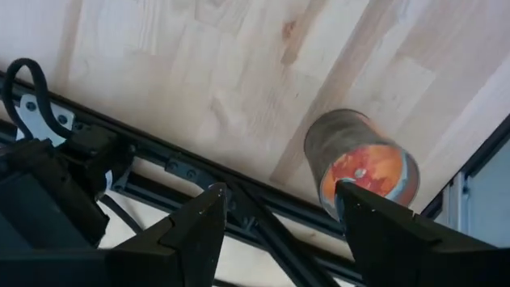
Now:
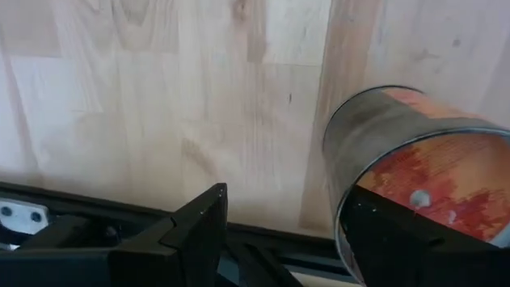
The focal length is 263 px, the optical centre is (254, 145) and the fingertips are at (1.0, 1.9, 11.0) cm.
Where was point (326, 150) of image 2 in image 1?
[310, 136]
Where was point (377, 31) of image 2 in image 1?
[360, 75]
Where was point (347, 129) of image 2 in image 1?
[333, 129]
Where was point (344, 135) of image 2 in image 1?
[330, 131]
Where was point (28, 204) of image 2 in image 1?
[57, 107]
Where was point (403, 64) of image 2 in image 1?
[366, 100]
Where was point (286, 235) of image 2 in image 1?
[259, 183]
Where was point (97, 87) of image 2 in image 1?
[158, 35]
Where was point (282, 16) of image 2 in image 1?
[312, 45]
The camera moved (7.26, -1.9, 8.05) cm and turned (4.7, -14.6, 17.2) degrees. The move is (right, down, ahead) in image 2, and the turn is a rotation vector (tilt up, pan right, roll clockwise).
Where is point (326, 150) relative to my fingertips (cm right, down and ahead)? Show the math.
Match in image 1: (310, 136)
Lens distortion: small
Without the rotation = (310, 136) rotated by (-4.7, 14.6, -17.2) degrees = (382, 129)
Disparity in x = 382 - 326 = 56 px
Pixels from centre = 382 - 254 = 128 px
Depth = (focal length · move right - pixels from centre · move ahead) / disparity = (263 · 7.26 - 128 · 8.05) / 56 = (1909.38 - 1030.4) / 56 = 878.98 / 56 = 15.7 cm
Right of the camera = (x - centre x) · depth / focal length = (326 - 254) · 15.7 / 263 = 4.3 cm
Down from the camera = (y - centre y) · depth / focal length = (150 - 145) · 15.7 / 263 = 0.3 cm
From the fingertips = (right, down, depth) - fingertips = (4.3, 0.3, 15.7) - (1.0, 1.9, 11.0) = (3.3, -1.6, 4.7) cm
Between the fingers? no
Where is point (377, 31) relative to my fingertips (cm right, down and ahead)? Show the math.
Match in image 1: (360, 75)
Lens distortion: small
Without the rotation = (360, 75) rotated by (-4.7, 14.6, -17.2) degrees = (417, 48)
Disparity in x = 417 - 377 = 40 px
Pixels from centre = 417 - 254 = 163 px
Depth = (focal length · move right - pixels from centre · move ahead) / disparity = (263 · 7.26 - 163 · 8.05) / 40 = (1909.38 - 1312.15) / 40 = 597.23 / 40 = 14.9 cm
Right of the camera = (x - centre x) · depth / focal length = (377 - 254) · 14.9 / 263 = 7.0 cm
Down from the camera = (y - centre y) · depth / focal length = (31 - 145) · 14.9 / 263 = -6.5 cm
From the fingertips = (right, down, depth) - fingertips = (7.0, -6.5, 14.9) - (1.0, 1.9, 11.0) = (6.0, -8.4, 3.9) cm
Between the fingers? no
